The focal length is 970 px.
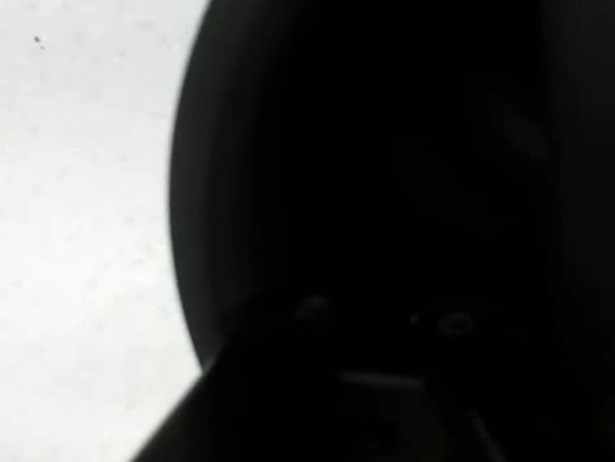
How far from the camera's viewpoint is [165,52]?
0.320 metres

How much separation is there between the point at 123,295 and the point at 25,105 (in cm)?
8.1

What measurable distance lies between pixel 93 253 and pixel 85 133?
0.050m

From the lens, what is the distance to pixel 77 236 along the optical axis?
1.208ft

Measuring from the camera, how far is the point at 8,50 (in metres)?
0.332

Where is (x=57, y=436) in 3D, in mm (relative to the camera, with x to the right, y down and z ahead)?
(-101, 84, 426)

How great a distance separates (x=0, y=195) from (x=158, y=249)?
58mm

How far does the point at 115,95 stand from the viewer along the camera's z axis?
0.333 metres

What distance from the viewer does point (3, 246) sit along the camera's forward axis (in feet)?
1.237

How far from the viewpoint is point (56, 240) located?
37.1cm

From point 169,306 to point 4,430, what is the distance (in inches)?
4.09

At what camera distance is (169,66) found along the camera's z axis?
0.323 meters

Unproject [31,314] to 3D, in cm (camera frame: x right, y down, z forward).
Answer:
(-10.3, 3.1, 39.3)

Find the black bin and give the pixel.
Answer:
(218, 131)

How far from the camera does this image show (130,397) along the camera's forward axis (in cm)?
40.5
